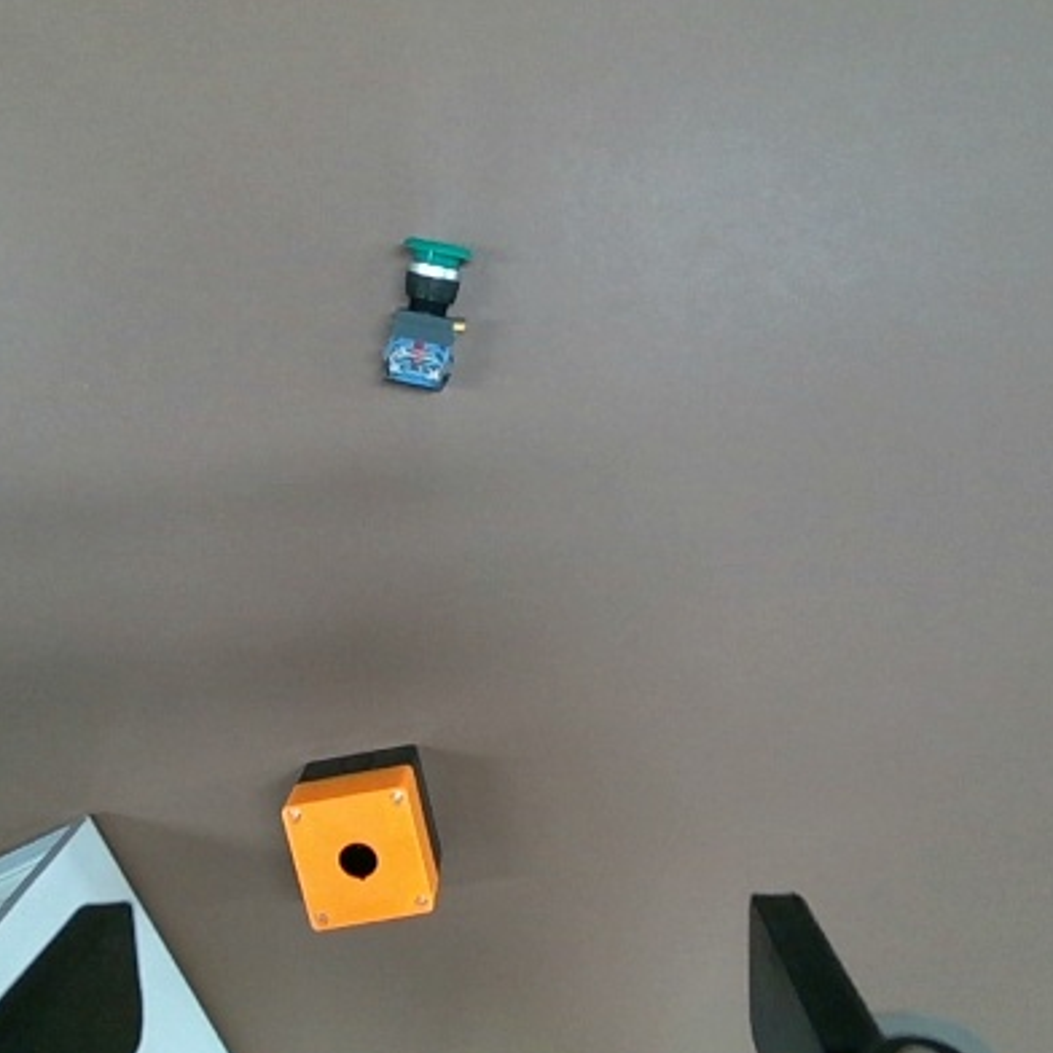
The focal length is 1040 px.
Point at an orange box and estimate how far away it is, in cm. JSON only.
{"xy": [361, 828], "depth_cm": 58.3}
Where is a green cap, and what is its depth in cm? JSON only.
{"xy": [428, 251], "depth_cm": 55.5}
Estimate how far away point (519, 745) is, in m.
0.637
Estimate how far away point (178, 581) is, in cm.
62.0
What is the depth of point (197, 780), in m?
0.645
